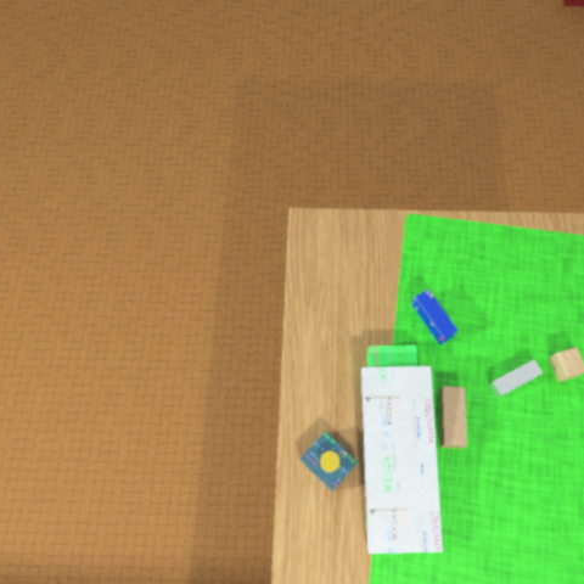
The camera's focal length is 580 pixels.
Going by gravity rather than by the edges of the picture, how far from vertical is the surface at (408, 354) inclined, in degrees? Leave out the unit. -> 90
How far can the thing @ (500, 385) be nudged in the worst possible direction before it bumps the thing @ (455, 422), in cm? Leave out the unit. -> 4
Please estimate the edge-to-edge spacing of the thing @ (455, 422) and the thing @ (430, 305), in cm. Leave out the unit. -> 7
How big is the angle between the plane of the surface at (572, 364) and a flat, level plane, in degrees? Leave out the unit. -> 0
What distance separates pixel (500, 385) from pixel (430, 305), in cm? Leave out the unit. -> 15
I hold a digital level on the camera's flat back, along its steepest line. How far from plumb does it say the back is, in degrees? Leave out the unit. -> 67
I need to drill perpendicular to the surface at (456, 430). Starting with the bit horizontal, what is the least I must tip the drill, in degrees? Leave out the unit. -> 90
